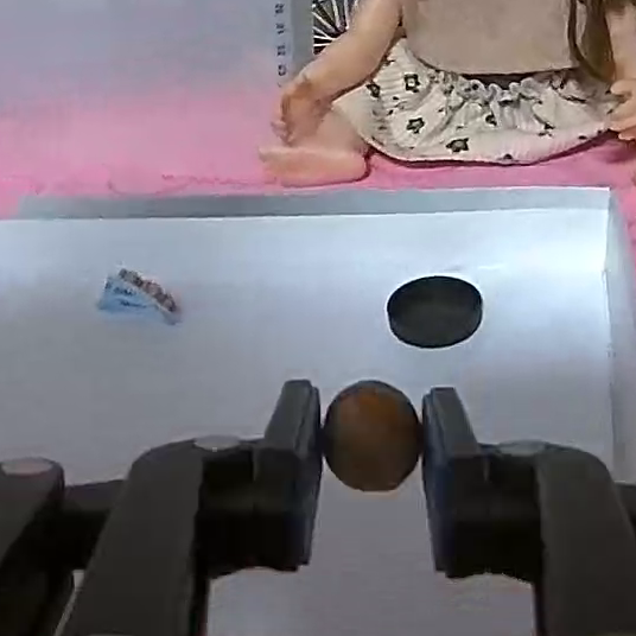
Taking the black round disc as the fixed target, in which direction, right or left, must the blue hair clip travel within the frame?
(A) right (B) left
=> (A)
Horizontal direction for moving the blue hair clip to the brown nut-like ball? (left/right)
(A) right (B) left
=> (A)
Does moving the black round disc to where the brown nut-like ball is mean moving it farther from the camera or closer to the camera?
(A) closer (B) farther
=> (A)
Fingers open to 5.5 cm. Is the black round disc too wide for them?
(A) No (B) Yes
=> (A)
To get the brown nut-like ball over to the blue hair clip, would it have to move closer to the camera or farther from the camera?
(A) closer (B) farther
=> (B)
